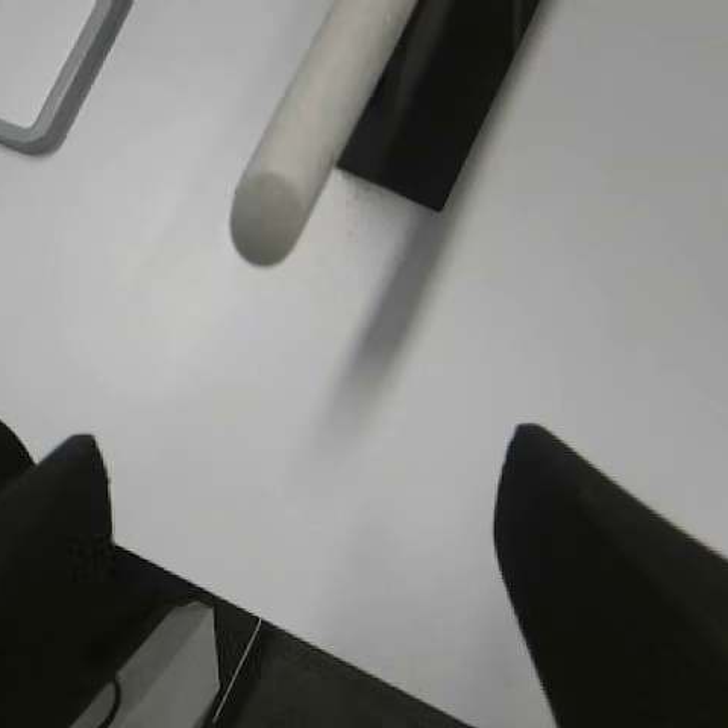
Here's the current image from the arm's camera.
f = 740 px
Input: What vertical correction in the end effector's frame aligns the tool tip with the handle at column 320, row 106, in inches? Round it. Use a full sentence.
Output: For the arm to point straight at the handle at column 320, row 106, its up/down shift in the gripper's own frame is 2 inches up.
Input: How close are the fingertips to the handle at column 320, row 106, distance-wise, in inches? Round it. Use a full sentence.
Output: The separation between the fingertips and the handle at column 320, row 106 measures 4 inches.
